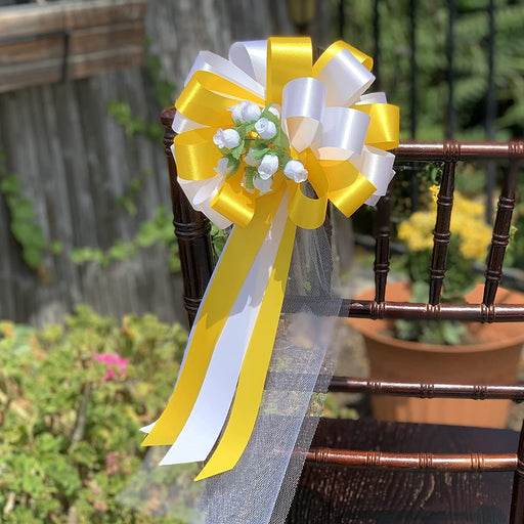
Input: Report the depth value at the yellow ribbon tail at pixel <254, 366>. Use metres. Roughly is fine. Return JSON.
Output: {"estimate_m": 1.04}
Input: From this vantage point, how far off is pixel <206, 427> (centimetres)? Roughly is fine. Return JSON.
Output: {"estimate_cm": 107}
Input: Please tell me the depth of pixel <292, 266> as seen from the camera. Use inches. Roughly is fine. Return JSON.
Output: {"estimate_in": 41}
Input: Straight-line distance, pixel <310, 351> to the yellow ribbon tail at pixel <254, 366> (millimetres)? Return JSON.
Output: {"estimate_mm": 56}
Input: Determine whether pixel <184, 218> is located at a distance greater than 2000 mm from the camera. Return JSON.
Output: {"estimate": false}
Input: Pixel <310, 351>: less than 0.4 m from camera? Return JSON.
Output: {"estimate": false}
